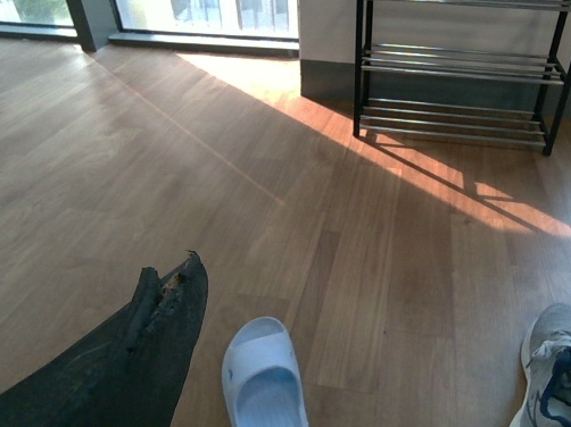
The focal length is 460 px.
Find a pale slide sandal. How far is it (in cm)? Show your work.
Pixel: (262, 387)
Edges: (224, 391), (300, 377)
Size in the image = √((300 − 224)² + (391 − 377)²) = 77 px
Real size ≈ 9.7 cm
Depth = focal length × real size / size in the image = 460 × 9.7 / 77 = 57.9 cm
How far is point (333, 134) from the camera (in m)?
1.16
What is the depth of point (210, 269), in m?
0.77
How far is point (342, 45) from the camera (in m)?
1.31
